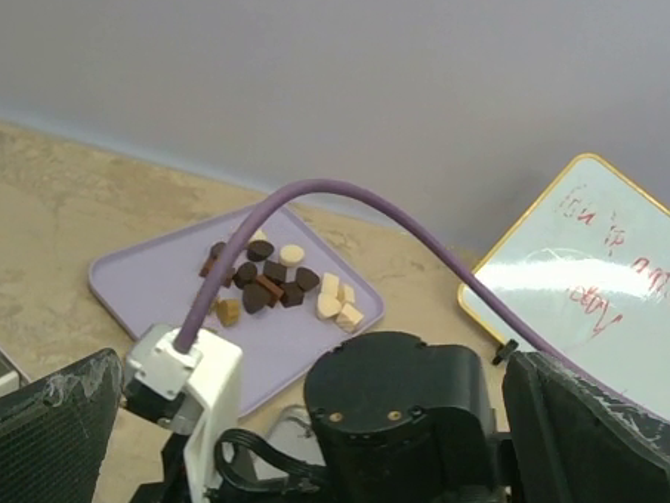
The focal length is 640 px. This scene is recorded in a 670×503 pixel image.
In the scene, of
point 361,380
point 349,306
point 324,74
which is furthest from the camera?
point 324,74

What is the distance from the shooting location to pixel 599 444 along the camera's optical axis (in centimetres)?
10.3

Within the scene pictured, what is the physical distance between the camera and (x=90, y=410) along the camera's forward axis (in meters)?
0.130

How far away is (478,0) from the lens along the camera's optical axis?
29.65 inches

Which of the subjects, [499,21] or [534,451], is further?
[499,21]

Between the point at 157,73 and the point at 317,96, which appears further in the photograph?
the point at 317,96

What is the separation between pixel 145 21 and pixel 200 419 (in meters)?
0.577

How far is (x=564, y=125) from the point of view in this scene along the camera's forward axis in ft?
2.935

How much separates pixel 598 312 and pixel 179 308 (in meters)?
0.529

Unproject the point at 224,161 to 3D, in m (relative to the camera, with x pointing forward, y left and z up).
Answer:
(0.853, 0.147, 0.119)

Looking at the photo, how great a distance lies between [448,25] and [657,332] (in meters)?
0.470

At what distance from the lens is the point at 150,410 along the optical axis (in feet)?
0.858

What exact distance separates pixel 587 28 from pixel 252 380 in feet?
1.974

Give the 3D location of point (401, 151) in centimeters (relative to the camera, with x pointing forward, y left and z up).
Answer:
(88.5, -9.4, 13.9)

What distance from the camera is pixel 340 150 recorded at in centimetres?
86.8

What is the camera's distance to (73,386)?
122 millimetres

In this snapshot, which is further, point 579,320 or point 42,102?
point 579,320

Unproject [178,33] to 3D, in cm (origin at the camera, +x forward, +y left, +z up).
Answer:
(73.0, 17.7, 24.8)

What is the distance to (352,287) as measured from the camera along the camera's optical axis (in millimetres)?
803

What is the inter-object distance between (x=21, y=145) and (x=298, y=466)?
0.594m

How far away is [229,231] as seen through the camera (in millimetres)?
777

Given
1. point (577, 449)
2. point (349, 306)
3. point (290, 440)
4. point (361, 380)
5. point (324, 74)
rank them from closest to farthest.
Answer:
point (577, 449), point (361, 380), point (290, 440), point (349, 306), point (324, 74)

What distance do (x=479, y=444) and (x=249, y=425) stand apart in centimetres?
39.9
